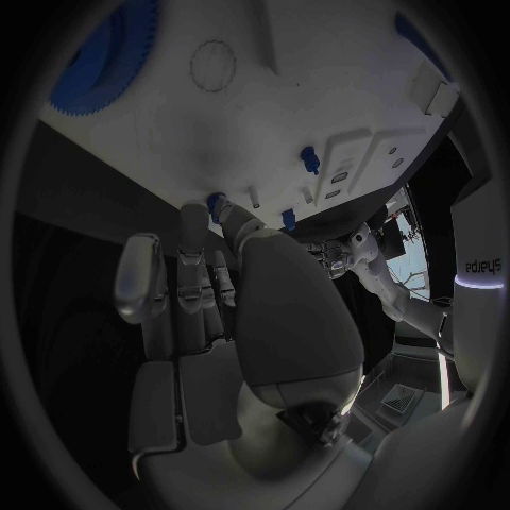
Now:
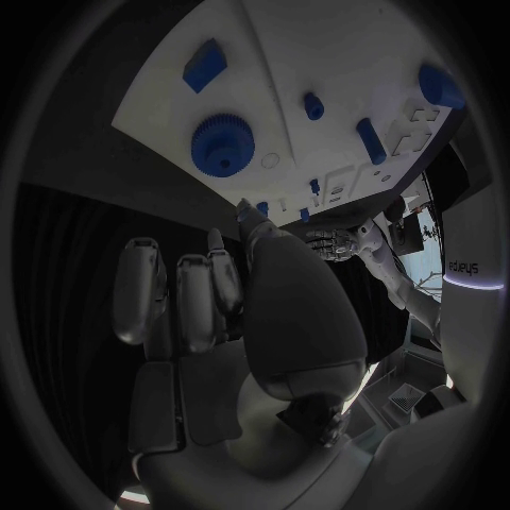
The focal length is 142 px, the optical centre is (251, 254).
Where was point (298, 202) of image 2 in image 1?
[280, 196]
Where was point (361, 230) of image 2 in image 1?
[356, 238]
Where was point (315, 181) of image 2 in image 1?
[310, 149]
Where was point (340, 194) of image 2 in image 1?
[341, 185]
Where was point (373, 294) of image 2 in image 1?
[358, 306]
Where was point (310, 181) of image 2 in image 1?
[302, 150]
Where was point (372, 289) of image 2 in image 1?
[356, 300]
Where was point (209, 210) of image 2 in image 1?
[129, 214]
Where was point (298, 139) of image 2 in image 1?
out of view
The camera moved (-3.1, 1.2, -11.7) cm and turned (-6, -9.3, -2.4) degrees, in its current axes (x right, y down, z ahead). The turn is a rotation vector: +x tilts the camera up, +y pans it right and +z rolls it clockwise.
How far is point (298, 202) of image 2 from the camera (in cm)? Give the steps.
Same point in image 1: (280, 196)
Lens distortion: too large to triangulate
Estimated depth ≈ 27.9 cm
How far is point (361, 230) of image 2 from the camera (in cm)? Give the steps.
Same point in image 1: (356, 238)
Lens distortion: too large to triangulate
Estimated depth ≈ 37.5 cm
